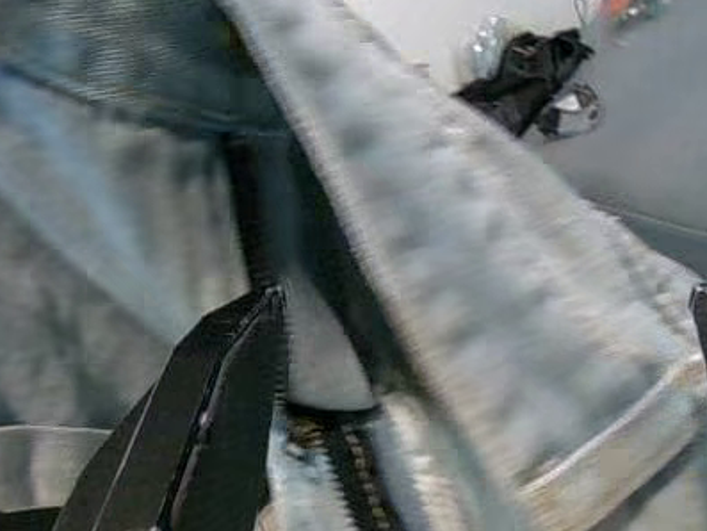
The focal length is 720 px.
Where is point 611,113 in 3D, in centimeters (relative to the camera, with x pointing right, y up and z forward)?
(32.6, 19.3, 87.4)

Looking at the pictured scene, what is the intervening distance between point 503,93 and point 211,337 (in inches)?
36.39

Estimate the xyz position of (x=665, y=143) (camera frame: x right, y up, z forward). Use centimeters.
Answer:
(36.6, 14.3, 80.9)

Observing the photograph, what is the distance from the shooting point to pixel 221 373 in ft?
0.291

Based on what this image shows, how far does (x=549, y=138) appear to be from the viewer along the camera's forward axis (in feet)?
3.020

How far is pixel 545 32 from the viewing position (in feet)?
3.370

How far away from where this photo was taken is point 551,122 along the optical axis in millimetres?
918

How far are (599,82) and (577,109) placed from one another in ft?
0.171

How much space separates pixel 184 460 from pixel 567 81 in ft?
3.140

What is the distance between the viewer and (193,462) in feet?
0.262

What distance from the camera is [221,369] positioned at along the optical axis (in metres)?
0.089

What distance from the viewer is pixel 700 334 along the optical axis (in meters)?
0.108

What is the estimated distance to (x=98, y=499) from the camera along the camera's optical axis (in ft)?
0.254

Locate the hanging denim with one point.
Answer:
(447,223)
